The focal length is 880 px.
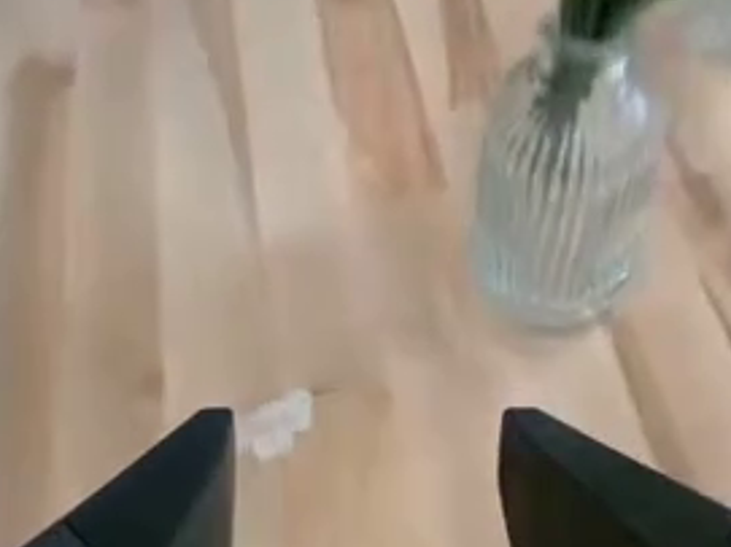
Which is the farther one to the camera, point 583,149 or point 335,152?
point 335,152

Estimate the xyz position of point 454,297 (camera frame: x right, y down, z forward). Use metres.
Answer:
(0.037, 0.010, 0.377)

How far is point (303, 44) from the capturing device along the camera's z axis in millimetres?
471

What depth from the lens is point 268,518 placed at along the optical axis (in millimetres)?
328

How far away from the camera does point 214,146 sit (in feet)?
1.43

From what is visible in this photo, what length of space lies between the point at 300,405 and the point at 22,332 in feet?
0.43

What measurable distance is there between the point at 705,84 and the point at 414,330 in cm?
19.1

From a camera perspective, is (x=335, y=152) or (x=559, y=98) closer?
(x=559, y=98)

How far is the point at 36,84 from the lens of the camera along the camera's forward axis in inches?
18.51

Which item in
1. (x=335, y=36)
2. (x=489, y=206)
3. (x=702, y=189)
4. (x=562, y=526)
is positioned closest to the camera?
(x=562, y=526)

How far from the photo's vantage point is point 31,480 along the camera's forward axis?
34.2 cm

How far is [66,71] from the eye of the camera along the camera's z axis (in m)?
0.47

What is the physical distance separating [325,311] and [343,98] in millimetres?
125

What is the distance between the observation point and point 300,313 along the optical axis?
0.38 meters

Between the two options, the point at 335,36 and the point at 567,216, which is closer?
the point at 567,216

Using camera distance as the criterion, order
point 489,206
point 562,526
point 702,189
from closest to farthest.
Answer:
point 562,526, point 489,206, point 702,189

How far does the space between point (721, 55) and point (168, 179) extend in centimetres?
27.3

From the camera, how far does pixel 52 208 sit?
0.42 meters

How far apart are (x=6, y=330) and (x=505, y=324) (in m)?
0.22

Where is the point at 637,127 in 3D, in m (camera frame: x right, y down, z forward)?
(0.089, -0.048, 0.298)

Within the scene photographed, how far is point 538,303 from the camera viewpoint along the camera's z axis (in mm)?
355

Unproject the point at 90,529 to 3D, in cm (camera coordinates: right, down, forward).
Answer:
(-2.3, 2.1, 7.1)

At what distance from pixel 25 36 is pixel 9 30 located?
1.2cm
